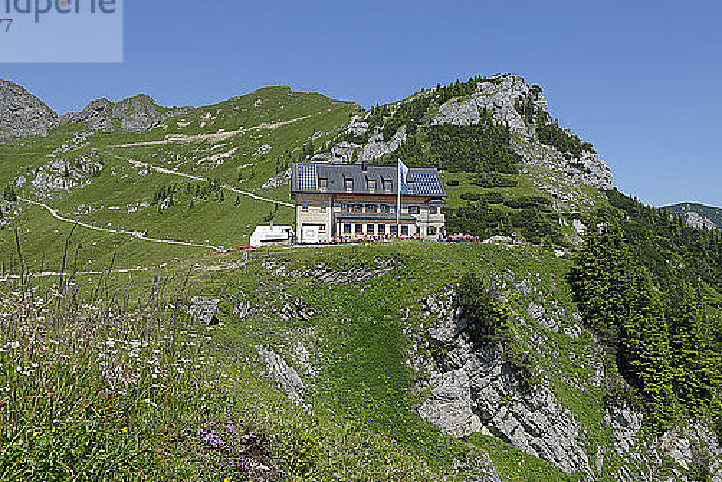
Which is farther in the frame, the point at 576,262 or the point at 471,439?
the point at 576,262

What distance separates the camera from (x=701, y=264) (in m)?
80.5

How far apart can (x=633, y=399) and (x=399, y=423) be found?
2305 cm

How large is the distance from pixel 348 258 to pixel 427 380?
43.6 ft

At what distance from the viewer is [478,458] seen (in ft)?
80.8

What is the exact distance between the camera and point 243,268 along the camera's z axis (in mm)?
39355

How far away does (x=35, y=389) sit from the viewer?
7.21 m

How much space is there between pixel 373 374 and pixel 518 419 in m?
11.1

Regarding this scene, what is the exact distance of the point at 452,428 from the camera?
93.7 ft

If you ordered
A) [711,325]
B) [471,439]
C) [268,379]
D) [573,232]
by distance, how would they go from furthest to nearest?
[573,232] > [711,325] > [471,439] > [268,379]

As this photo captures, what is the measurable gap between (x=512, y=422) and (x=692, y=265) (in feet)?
214

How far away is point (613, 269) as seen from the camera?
144 feet

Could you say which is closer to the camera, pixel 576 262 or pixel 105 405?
pixel 105 405

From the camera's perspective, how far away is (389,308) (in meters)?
33.5

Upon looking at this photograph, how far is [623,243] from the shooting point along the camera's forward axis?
4824cm

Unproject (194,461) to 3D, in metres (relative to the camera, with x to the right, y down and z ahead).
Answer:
(-2.79, 3.70, 7.80)

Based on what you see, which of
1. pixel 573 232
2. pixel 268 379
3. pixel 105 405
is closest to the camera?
pixel 105 405

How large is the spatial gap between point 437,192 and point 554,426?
33241 mm

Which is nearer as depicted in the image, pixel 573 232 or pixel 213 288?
pixel 213 288

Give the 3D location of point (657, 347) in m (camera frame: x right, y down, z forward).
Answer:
(23.83, 8.59, 39.35)

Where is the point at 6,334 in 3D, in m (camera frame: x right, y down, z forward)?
(-6.41, 1.69, 8.26)

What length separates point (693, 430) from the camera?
3876 centimetres

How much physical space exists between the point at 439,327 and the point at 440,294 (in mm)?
2528
